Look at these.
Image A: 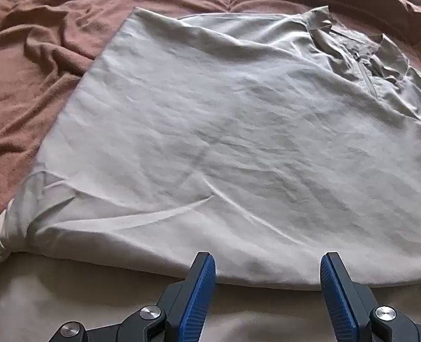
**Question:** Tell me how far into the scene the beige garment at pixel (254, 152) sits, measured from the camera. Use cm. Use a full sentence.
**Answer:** The camera is separated from the beige garment at pixel (254, 152) by 20.7cm.

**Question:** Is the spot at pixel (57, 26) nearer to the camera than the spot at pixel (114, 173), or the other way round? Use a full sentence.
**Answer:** Of the spot at pixel (114, 173) and the spot at pixel (57, 26), nearest the camera position is the spot at pixel (114, 173).

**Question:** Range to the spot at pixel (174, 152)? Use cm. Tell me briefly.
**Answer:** The spot at pixel (174, 152) is at a depth of 19.8cm.

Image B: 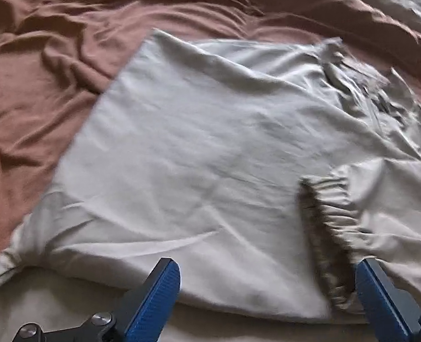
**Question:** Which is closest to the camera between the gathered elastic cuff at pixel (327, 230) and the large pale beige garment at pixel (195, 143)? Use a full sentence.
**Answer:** In this photo, of the gathered elastic cuff at pixel (327, 230) and the large pale beige garment at pixel (195, 143), the one closer to the camera is the gathered elastic cuff.

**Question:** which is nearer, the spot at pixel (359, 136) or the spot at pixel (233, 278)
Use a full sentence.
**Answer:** Weighing the spot at pixel (359, 136) against the spot at pixel (233, 278) for camera distance, the nearer is the spot at pixel (233, 278).

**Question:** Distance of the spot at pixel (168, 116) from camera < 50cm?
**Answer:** Yes.

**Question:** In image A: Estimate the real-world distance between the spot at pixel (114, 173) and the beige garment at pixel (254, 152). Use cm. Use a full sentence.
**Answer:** Going straight from the spot at pixel (114, 173) to the beige garment at pixel (254, 152) covers 10.2cm.

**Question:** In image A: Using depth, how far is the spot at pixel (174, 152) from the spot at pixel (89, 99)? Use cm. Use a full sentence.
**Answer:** In the real scene, the spot at pixel (174, 152) and the spot at pixel (89, 99) are separated by 9.2cm, point to point.

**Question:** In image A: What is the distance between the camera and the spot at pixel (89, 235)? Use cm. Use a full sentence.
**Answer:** The camera is separated from the spot at pixel (89, 235) by 14.3cm.

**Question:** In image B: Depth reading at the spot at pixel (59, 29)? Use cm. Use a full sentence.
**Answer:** The camera is separated from the spot at pixel (59, 29) by 33.5cm.

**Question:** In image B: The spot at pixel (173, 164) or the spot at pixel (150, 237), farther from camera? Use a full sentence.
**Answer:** Between the spot at pixel (173, 164) and the spot at pixel (150, 237), the object deeper in the scene is the spot at pixel (173, 164).

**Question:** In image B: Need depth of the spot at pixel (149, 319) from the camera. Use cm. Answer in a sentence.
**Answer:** The distance from the camera to the spot at pixel (149, 319) comes out to 8.2cm.

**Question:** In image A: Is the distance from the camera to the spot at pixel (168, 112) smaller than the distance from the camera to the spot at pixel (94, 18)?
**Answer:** Yes.

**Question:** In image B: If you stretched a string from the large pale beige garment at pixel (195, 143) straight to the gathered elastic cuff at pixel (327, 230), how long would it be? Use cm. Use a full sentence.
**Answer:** The direct distance between the large pale beige garment at pixel (195, 143) and the gathered elastic cuff at pixel (327, 230) works out to 12.7cm.

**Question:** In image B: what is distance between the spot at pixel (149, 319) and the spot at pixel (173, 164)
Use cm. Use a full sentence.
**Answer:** The actual distance between the spot at pixel (149, 319) and the spot at pixel (173, 164) is close to 14.6cm.

